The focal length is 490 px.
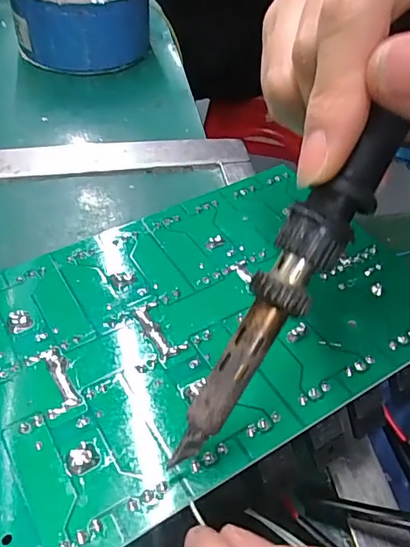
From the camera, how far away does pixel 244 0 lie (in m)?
0.817

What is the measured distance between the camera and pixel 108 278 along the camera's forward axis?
214 millimetres

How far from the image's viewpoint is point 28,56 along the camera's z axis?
0.448 meters

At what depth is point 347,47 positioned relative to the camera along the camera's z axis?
126 millimetres

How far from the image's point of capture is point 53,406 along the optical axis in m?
0.174

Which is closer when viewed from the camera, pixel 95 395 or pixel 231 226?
pixel 95 395

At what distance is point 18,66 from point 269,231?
33.6 cm

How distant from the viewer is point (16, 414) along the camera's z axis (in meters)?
0.172

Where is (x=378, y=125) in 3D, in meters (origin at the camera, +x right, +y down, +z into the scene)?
(0.047, -0.040, 0.135)

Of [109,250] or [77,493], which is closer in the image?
[77,493]

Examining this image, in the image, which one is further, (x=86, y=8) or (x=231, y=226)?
(x=86, y=8)

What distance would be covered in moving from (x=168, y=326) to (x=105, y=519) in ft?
0.246

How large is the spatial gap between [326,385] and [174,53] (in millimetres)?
409

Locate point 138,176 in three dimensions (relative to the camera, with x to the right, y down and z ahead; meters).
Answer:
(-0.048, -0.070, 0.354)

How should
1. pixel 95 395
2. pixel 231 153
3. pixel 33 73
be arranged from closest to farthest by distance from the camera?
1. pixel 95 395
2. pixel 231 153
3. pixel 33 73

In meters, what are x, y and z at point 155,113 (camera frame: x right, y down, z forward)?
(-0.041, -0.132, 0.408)

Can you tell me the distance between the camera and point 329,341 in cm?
19.5

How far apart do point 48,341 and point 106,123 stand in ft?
0.844

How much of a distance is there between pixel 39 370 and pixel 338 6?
15.4cm

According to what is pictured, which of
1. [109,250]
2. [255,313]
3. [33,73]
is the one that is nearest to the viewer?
[255,313]

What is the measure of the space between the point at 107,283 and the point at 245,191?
0.303 feet

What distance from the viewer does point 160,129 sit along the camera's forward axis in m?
0.407

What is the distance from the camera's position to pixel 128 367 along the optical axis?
0.612 feet
